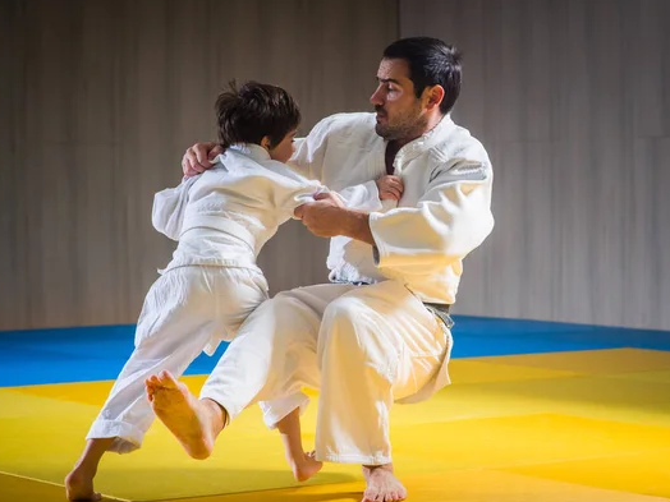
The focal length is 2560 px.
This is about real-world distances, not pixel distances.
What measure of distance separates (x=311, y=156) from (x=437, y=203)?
1409 millimetres

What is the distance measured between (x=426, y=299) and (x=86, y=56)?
44.1 ft

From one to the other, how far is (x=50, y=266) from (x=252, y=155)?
1310 cm

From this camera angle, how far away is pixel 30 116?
2031 centimetres

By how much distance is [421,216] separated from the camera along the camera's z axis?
23.0 feet

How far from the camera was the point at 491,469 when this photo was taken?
7.97m

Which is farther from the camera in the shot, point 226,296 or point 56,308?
point 56,308

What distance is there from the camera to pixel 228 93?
7.65 metres

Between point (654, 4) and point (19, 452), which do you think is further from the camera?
point (654, 4)

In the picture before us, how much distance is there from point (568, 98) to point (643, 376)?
728cm

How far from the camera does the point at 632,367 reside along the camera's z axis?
46.7 ft

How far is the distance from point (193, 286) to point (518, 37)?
14.3 m

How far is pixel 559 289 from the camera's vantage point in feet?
67.9

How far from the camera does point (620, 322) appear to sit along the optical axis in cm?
1972

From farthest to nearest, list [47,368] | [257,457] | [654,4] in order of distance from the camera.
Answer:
[654,4] > [47,368] > [257,457]

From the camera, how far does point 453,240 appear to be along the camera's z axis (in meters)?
7.05

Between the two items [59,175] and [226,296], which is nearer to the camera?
[226,296]

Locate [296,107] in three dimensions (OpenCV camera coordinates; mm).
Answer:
(-118, -433, 7740)

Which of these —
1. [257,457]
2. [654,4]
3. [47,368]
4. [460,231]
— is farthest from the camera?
[654,4]

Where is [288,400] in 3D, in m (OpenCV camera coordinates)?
(-0.14, 0.44, 7.62)

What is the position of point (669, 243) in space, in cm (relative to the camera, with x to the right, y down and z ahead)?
(248, -6, 1902)

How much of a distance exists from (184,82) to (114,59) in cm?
91

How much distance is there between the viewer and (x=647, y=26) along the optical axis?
1914 cm
